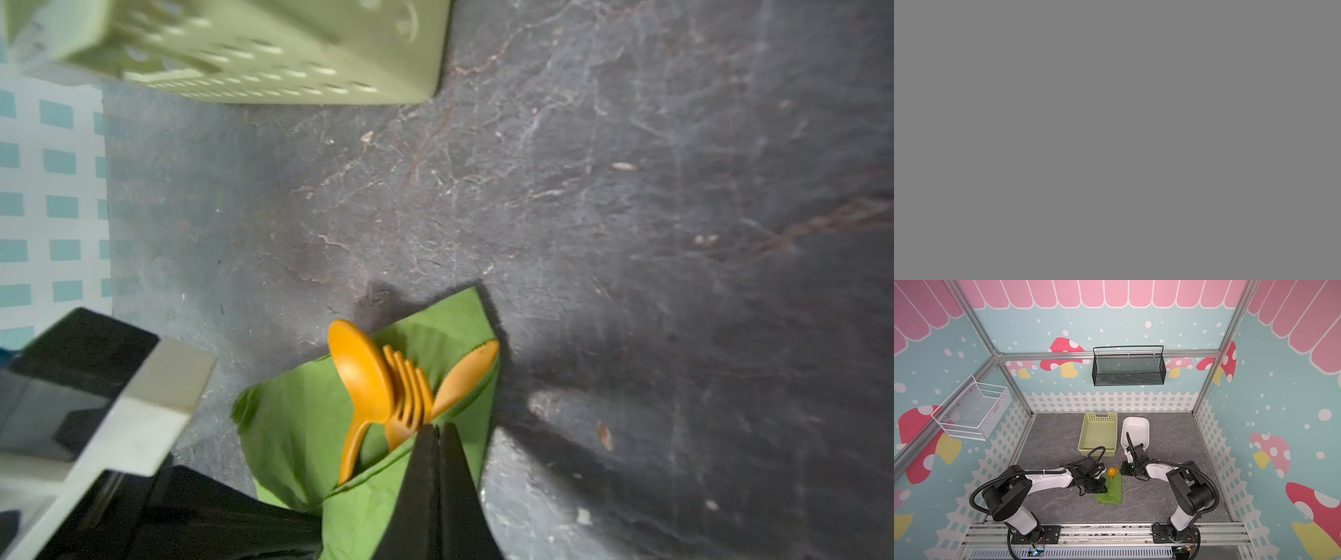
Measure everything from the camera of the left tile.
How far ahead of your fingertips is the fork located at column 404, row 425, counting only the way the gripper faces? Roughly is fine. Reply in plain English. Ignoring sideways offset, the fork located at column 404, row 425 is ahead of the fingertips along the gripper's pointing direction by 0.02 metres.
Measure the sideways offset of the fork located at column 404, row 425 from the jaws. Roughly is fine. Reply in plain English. Laterally, the fork located at column 404, row 425 lies away from the gripper tips by 0.01 metres left.
